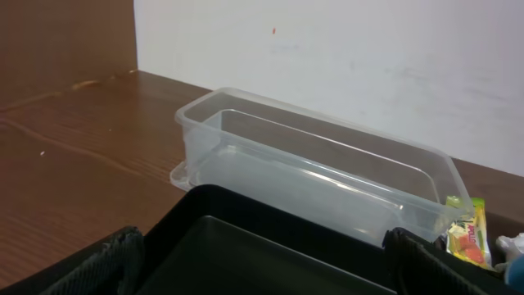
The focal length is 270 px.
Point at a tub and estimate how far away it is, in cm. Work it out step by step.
Position in the image: (319, 172)
Edges: (183, 129), (464, 214)
Size in the image = sqrt((464 - 183)^2 + (214 - 129)^2) = 294 px
Actual size: about 28.8 cm
Depth = focal length * actual size / size in the image = 270 * 28.8 / 294 = 26.4 cm
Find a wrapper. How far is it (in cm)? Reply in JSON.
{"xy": [467, 237], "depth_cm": 33.3}
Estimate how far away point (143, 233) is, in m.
0.28
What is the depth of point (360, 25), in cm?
50.7
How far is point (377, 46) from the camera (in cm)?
51.4
